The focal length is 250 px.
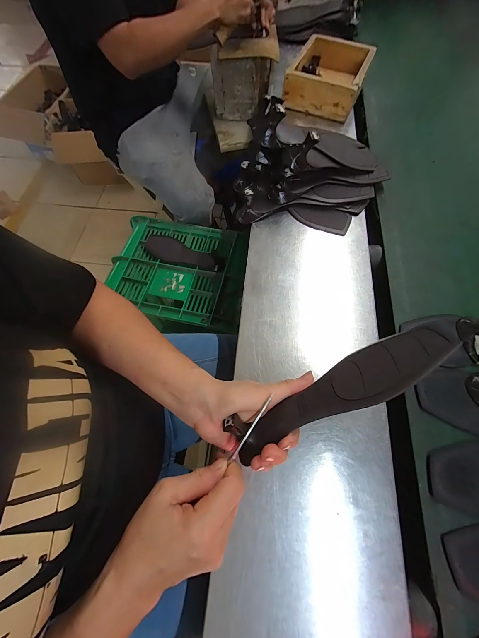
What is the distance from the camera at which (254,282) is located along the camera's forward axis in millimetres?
390

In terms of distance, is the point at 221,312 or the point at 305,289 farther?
the point at 221,312

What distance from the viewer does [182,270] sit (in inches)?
26.77

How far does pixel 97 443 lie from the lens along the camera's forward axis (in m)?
0.265

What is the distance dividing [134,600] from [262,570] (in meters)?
0.130

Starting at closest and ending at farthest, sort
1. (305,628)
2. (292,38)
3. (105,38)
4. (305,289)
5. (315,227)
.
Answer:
(305,628), (305,289), (315,227), (105,38), (292,38)

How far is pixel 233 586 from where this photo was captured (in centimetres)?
25.4

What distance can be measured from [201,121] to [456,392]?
1119 millimetres

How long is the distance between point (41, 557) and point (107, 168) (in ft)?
6.068

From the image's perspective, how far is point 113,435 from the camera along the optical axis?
282mm

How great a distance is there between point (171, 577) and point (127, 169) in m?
0.889

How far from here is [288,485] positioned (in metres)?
0.284

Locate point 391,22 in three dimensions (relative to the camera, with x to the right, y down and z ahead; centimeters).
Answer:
(47.7, -93.1, 78.6)

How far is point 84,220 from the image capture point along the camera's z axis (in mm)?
1576

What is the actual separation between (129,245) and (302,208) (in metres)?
0.517

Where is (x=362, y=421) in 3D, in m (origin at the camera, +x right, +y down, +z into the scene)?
(0.153, 0.127, 0.310)

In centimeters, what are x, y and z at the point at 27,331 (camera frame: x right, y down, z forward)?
(-17.5, 1.0, 20.7)

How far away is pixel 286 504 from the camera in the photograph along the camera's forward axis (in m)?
0.278

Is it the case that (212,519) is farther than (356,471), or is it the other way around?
(356,471)

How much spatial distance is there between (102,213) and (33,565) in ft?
5.975

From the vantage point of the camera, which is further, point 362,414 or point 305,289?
point 305,289

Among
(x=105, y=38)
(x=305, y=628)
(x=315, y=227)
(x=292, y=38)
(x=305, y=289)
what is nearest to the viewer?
(x=305, y=628)

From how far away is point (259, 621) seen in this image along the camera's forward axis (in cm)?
24.3
